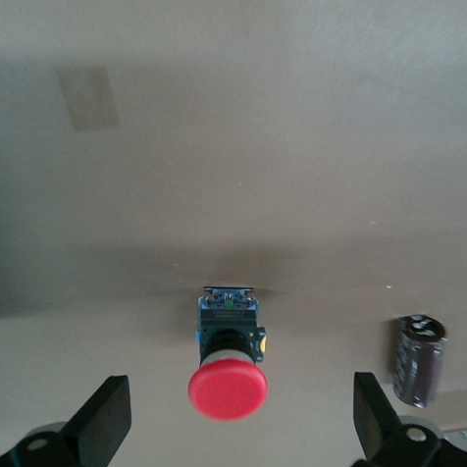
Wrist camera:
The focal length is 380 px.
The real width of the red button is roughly 1.5in.
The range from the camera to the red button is 7.4in.
